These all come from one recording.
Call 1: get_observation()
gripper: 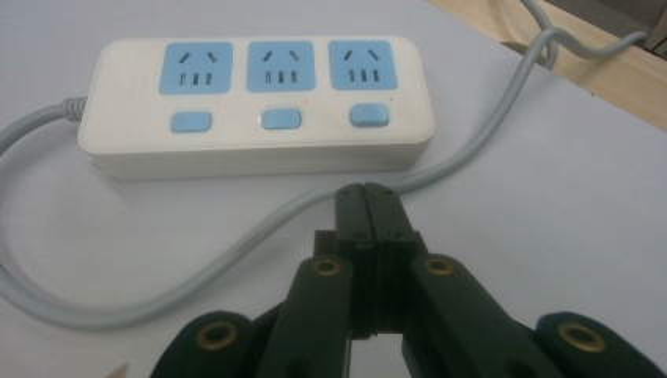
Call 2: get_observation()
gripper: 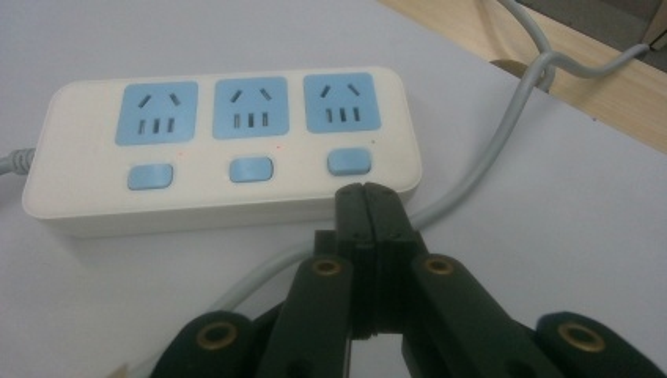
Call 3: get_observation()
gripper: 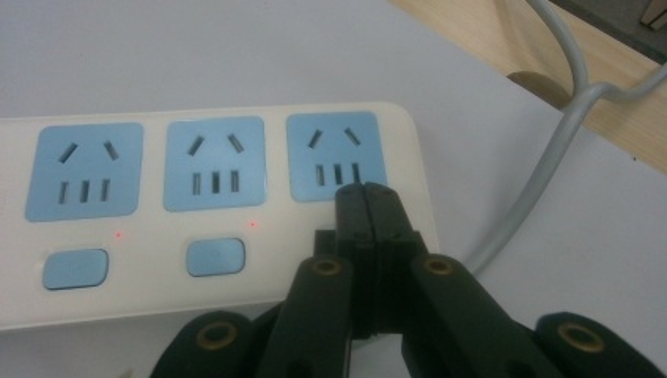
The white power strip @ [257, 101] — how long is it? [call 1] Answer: 6.5 inches.
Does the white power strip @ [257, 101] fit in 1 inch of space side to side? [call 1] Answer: No.
